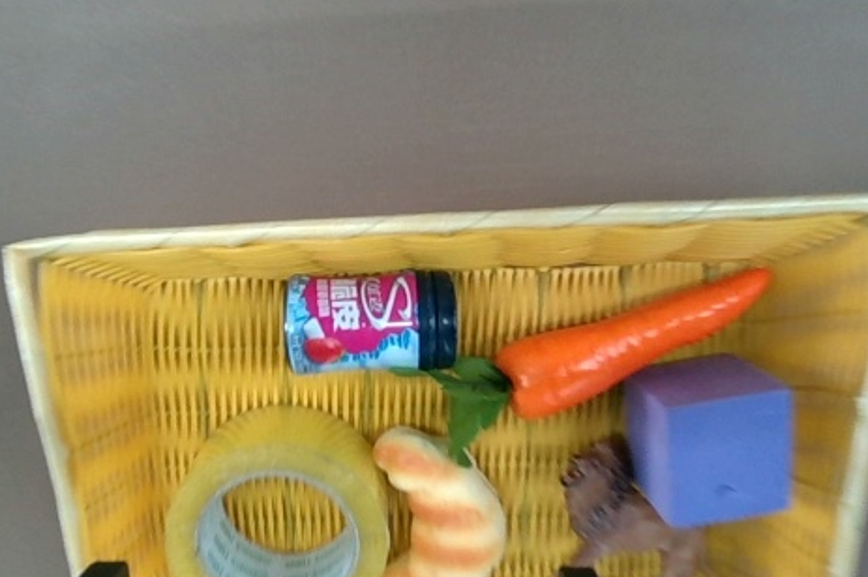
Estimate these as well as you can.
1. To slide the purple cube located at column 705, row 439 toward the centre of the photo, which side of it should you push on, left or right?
right
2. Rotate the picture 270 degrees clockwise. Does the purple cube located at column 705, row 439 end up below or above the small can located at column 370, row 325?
above
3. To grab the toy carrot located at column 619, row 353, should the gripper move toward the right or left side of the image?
right
